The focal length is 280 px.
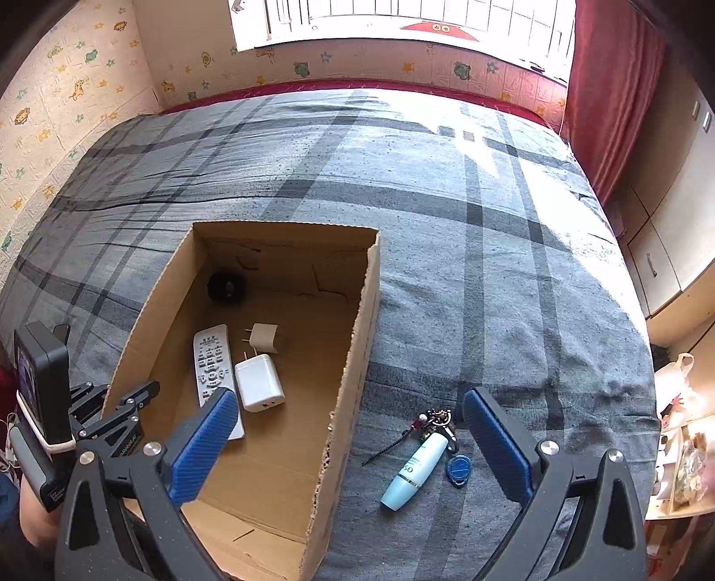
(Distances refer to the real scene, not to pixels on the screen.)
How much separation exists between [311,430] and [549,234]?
478mm

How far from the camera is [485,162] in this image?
480 mm

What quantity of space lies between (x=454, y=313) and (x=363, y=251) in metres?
0.140

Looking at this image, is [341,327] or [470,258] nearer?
[341,327]

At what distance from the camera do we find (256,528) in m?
0.204

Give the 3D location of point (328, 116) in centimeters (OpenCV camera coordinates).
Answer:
(-6.3, -50.5, 59.0)

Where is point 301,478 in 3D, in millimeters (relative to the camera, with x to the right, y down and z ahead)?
(-51, 167, 236)

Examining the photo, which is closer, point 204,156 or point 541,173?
point 541,173

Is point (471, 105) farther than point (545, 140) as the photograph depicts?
Yes

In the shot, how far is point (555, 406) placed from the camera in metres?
0.246

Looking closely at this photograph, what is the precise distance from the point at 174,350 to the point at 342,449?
220mm

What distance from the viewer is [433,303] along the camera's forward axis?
1.066 feet

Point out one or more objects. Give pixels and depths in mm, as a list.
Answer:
- pale blue tube (415, 469): 222 mm
- blue round fob (459, 469): 230 mm

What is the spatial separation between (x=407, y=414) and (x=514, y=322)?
6.85 inches

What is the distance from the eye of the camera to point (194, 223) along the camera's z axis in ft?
0.882

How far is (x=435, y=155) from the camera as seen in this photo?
48.8 cm

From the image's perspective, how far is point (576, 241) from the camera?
0.368 metres

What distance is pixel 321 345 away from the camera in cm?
30.6
